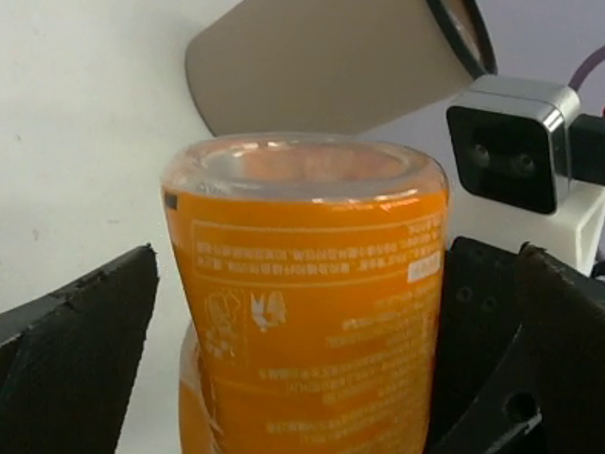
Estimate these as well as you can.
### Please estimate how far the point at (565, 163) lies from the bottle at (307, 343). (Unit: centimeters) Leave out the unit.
12.3

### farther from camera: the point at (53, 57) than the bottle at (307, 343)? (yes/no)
yes

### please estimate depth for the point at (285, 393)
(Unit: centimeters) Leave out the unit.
12.1

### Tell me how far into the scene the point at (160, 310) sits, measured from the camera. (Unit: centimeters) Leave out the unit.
43.8

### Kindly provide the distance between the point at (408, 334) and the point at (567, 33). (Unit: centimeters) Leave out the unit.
69.3

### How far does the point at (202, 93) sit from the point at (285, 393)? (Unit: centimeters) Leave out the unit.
48.3

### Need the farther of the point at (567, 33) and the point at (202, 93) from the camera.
point at (567, 33)

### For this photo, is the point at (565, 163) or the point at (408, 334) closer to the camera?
point at (408, 334)

